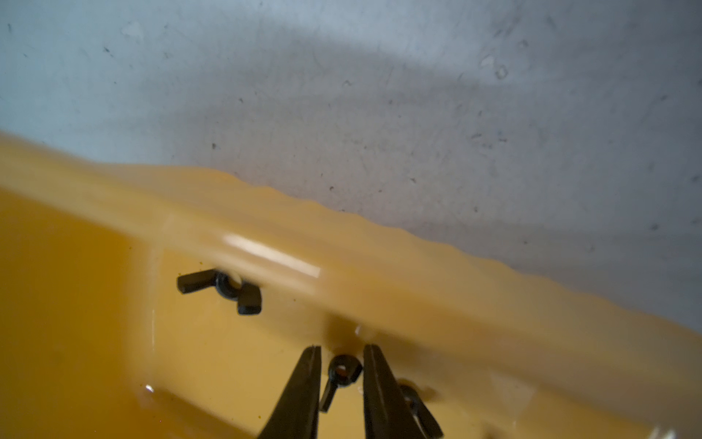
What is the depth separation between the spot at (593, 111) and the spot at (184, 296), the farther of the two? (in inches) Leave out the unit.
1.5

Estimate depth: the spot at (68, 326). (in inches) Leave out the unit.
3.7

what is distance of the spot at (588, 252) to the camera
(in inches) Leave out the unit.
3.2

